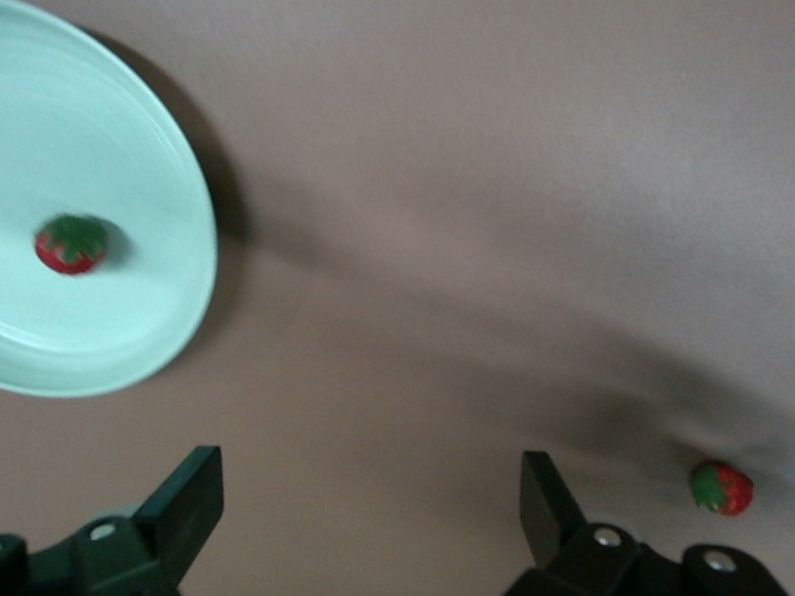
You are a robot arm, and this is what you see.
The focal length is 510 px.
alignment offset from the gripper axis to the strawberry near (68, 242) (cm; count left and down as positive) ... 15.3, -7.6
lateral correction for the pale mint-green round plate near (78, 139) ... left
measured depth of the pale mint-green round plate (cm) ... 25.3
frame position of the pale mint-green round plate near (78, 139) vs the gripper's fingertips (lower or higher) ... higher
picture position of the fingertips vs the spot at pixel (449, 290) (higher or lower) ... lower
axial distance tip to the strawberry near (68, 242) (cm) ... 8.7
